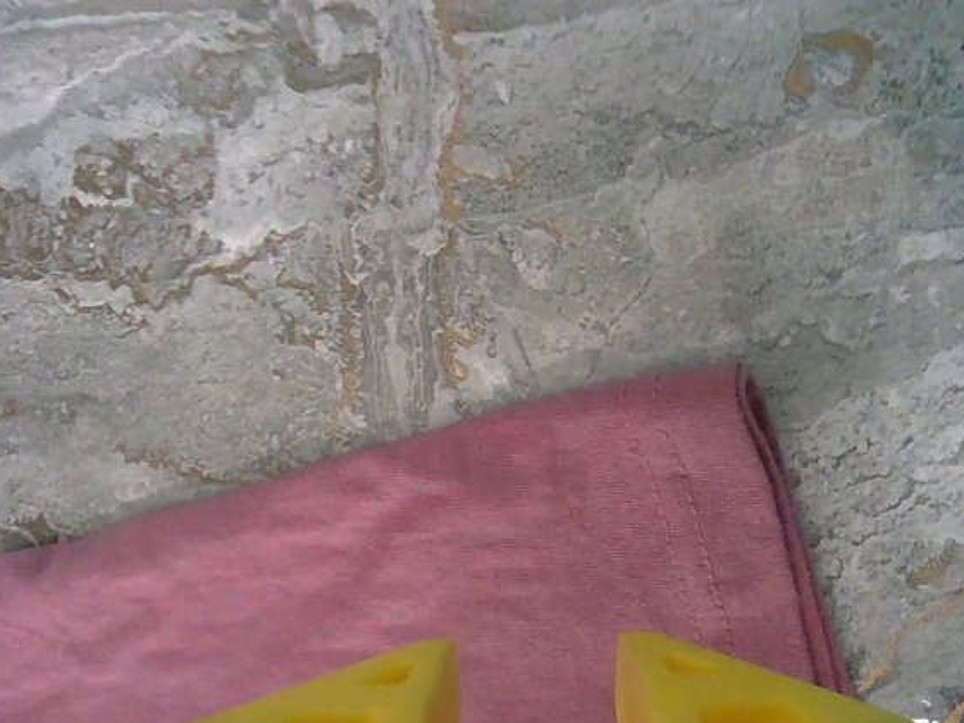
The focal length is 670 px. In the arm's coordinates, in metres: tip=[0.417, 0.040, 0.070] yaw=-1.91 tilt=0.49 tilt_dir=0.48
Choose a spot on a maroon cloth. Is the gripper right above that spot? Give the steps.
Maroon cloth: pixel (541, 529)
Going straight down, the gripper lands at: (620, 560)
Offset right in the image: about -0.017 m
Offset up in the image: about 0.005 m
Image right, in the arm's axes = (cos(yaw), sin(yaw)) = (cos(-1.91), sin(-1.91)) = (-0.333, -0.943)
Image up, in the arm's axes = (-sin(yaw), cos(yaw)) = (0.943, -0.333)
Move = offset right * image right + offset up * image up = -0.017 * (-0.333, -0.943) + 0.005 * (0.943, -0.333) = (0.010, 0.014) m
Goal = tip + move = (0.417, 0.040) + (0.010, 0.014) = (0.427, 0.054) m
Length of the move = sqrt(0.010^2 + 0.014^2) = 0.017 m
Lined up (within 0.02 m)? 0.017 < 0.02, so yes
